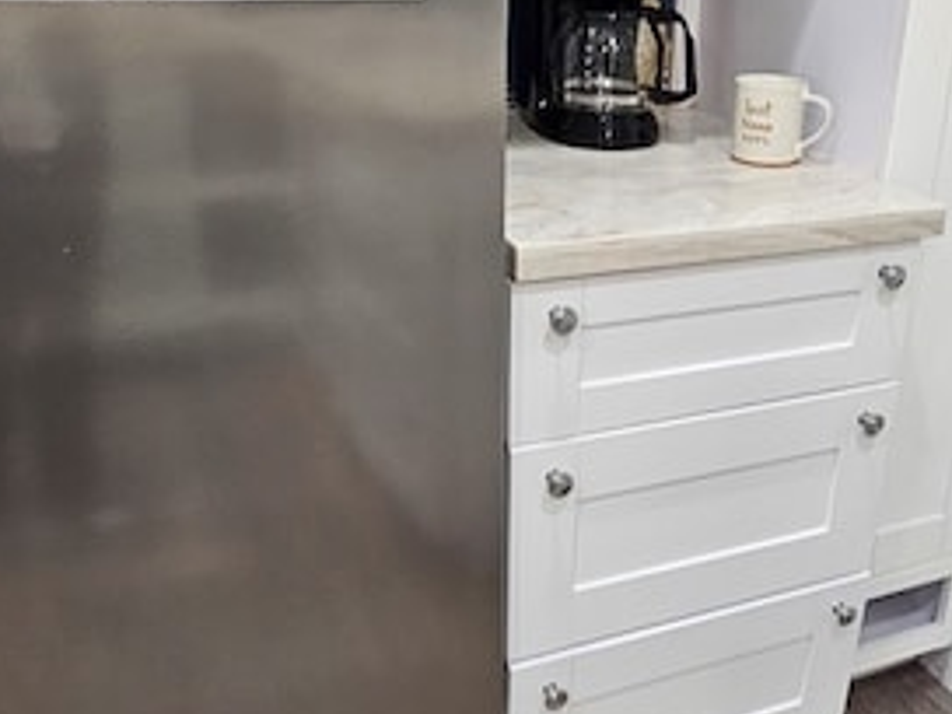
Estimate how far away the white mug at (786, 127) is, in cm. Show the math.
Opposite edges: (732, 120), (835, 120)
Physical size ≈ 13.5 cm
Size in pixels = 835 − 732 = 103 px
Focal length ≈ 1110 px
Distance from the camera = focal length × physical size ÷ size in pixels = 1110 × 13.5 ÷ 103 = 145.5 cm
